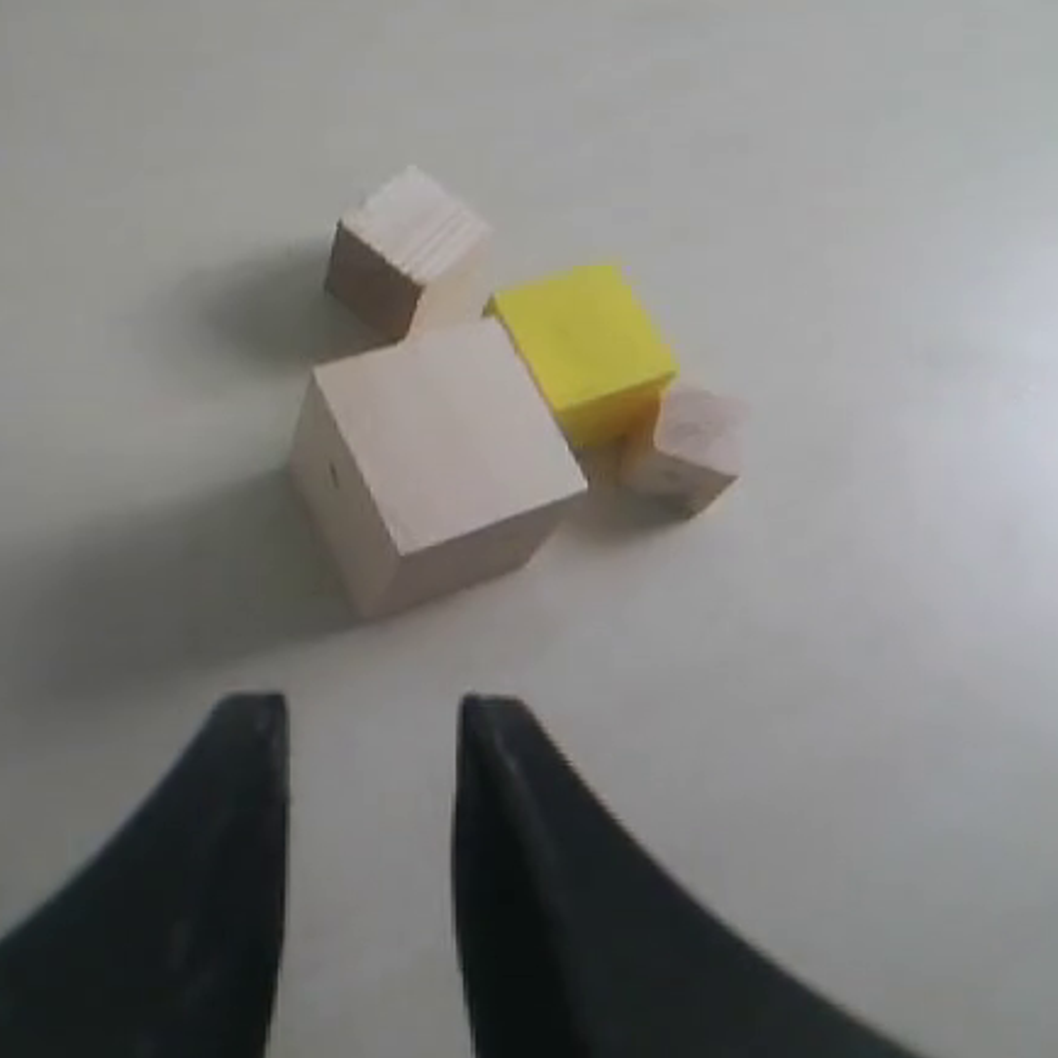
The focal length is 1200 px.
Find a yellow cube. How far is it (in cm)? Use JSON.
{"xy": [591, 347], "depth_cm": 49.0}
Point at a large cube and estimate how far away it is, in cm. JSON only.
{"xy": [435, 469], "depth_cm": 43.0}
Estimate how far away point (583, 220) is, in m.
0.600
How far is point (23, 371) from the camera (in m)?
0.510
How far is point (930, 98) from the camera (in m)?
0.684
